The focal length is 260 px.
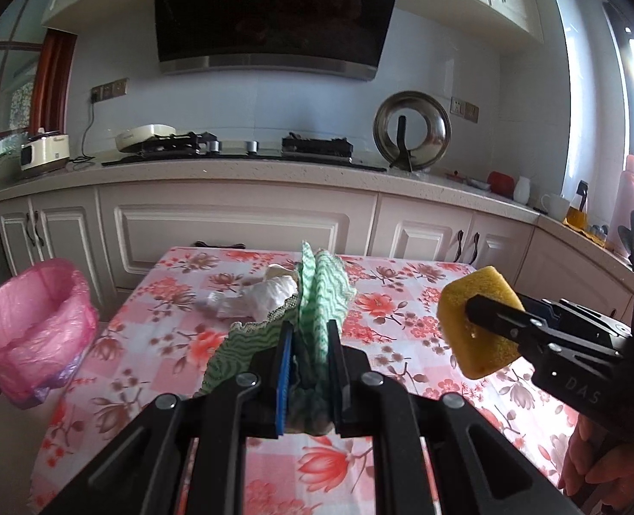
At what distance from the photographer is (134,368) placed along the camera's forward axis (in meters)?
0.25

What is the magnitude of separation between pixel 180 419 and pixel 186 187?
1.933ft

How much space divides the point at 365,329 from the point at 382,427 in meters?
0.34

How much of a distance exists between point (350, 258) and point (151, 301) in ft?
1.43

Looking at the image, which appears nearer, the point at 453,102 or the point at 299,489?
the point at 299,489

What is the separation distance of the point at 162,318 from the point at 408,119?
36.70 inches

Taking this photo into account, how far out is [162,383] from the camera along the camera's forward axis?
24.5cm

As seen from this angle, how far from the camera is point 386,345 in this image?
35.6cm

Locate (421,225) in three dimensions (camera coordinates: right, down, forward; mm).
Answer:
(269, -84, 641)

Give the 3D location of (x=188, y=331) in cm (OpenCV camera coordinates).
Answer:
(-18.0, 10.3, 33.2)

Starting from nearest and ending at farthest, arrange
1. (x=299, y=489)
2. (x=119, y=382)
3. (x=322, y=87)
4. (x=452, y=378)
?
1. (x=299, y=489)
2. (x=119, y=382)
3. (x=452, y=378)
4. (x=322, y=87)

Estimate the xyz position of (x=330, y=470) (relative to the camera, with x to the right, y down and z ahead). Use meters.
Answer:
(0.014, 0.196, 0.187)

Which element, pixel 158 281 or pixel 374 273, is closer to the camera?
pixel 158 281

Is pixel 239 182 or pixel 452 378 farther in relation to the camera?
pixel 239 182

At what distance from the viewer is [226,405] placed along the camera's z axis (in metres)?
0.06

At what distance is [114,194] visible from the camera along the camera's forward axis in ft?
1.72

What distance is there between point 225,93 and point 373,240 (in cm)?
88.0

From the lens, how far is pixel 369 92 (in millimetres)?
967

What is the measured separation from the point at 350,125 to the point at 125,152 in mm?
929

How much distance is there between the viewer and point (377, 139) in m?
0.93

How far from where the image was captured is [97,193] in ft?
1.69

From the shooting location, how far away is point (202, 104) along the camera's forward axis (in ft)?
3.04

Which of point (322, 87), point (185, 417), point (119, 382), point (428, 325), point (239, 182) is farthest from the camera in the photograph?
point (322, 87)
